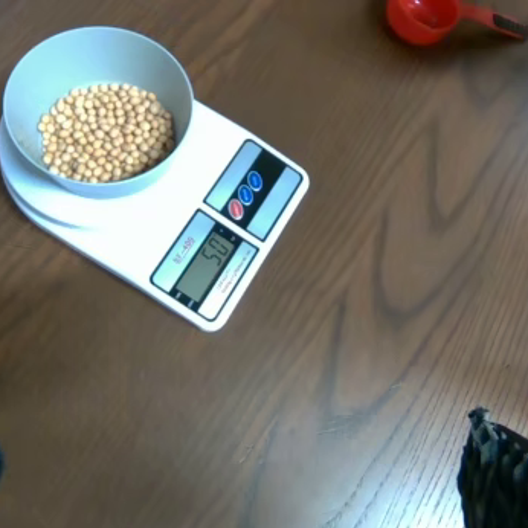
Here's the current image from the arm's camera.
Operator: For alignment with the scale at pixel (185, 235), would you move the gripper left or right?
(A) right (B) left
Robot: B
Operator: Estimate how much forward motion is left before the fingertips come level with the scale.
(A) 53.2 centimetres (B) 6.8 centimetres (C) 26.8 centimetres (D) 13.5 centimetres
Robot: C
Operator: Homework: given the wrist camera view, must the robot's hand move up or down to point directly at the small round pale bluish-white bowl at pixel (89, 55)?
(A) up (B) down
Robot: A
